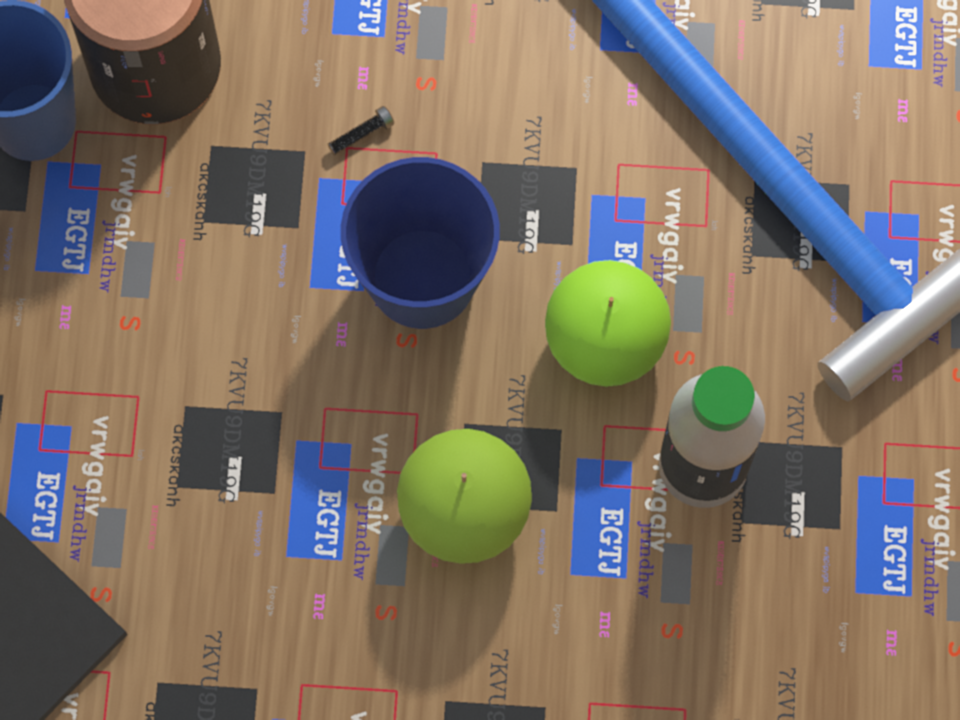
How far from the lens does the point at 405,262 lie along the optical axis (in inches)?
59.95

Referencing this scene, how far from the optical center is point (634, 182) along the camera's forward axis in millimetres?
1541

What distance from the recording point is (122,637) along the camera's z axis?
1.461 metres

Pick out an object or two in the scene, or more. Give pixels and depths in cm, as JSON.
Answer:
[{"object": "can", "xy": [148, 55], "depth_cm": 145.7}, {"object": "cup", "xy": [420, 239], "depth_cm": 152.7}]

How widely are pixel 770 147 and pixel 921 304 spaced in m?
0.119

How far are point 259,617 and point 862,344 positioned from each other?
0.350 metres

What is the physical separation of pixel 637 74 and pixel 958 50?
18.0cm

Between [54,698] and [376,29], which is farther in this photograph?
[376,29]

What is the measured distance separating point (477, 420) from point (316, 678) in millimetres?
163

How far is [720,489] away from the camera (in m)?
1.452

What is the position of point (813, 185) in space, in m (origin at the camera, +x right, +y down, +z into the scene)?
(0.181, -0.095, 1.516)

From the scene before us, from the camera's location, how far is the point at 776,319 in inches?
59.76

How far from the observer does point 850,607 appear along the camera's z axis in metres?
1.471

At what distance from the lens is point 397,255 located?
1524 millimetres

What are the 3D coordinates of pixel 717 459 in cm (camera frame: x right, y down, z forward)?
(11.9, 5.0, 139.8)

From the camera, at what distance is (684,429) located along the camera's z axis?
139.5 cm

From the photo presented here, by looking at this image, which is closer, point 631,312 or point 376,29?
point 631,312
